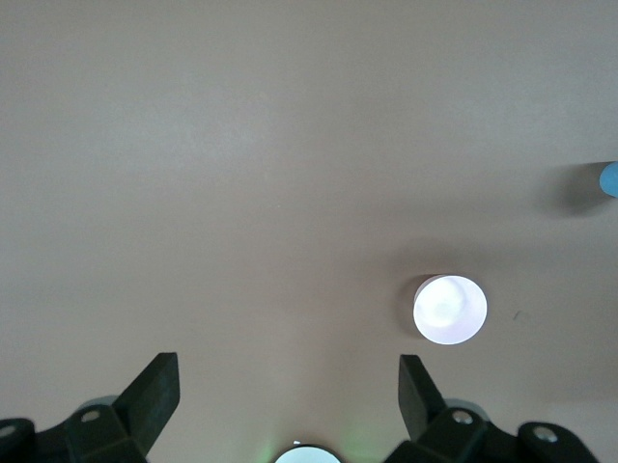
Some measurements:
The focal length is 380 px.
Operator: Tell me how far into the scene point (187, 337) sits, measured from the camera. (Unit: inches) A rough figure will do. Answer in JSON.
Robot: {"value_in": 26}
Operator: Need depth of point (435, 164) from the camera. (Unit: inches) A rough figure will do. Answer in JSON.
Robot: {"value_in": 24}
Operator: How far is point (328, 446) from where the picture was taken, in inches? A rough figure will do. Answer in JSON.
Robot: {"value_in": 28}
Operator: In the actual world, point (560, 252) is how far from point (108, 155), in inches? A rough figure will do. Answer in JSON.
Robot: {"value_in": 30}
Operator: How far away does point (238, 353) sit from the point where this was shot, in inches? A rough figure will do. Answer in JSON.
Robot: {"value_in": 26}
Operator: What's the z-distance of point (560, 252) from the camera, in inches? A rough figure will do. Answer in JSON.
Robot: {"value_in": 25}
